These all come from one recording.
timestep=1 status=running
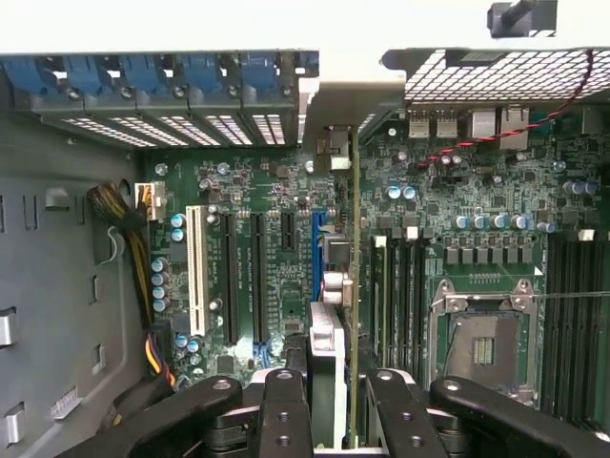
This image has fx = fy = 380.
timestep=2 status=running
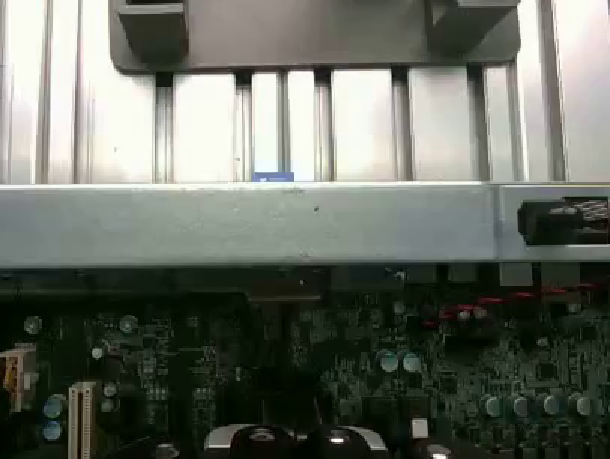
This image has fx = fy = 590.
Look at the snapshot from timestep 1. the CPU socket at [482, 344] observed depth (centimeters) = 26
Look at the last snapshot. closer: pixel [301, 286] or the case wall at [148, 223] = case wall at [148, 223]
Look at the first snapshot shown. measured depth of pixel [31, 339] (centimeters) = 15
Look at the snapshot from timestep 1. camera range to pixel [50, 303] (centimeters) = 16
